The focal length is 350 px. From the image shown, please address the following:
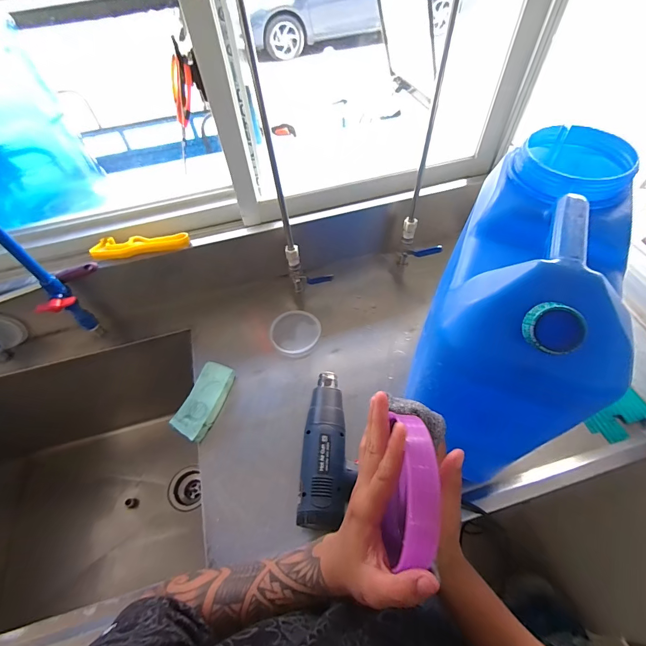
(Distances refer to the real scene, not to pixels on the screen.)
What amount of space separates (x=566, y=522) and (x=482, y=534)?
243 millimetres

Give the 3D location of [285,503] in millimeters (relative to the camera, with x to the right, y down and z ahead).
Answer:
(-61, 297, 572)

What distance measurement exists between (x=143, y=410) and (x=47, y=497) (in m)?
0.384

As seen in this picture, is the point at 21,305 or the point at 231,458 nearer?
the point at 231,458

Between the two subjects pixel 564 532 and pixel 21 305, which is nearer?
pixel 21 305

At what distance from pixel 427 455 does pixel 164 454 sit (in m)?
1.118

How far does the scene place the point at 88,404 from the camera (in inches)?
44.26

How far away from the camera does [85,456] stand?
1027mm

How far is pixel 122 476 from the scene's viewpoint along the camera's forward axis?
1077 millimetres

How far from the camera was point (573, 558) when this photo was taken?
795 millimetres

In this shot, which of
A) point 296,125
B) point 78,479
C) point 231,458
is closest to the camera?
point 231,458

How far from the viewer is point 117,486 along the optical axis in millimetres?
1065

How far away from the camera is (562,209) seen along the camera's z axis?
0.326m

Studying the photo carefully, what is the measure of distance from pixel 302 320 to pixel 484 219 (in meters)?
0.448

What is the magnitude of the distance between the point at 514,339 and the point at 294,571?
289 mm

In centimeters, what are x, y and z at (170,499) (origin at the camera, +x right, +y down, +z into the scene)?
(-39.9, 46.1, 91.1)

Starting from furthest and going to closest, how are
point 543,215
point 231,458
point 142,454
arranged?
point 142,454 > point 231,458 > point 543,215

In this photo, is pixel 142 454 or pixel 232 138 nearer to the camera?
pixel 232 138

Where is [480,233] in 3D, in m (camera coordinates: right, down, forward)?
(0.187, -0.106, 0.412)

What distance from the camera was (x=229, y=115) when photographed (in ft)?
1.947

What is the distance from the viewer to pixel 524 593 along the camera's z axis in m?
0.871

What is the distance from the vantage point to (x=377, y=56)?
2.183 meters

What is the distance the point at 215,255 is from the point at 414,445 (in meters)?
0.622
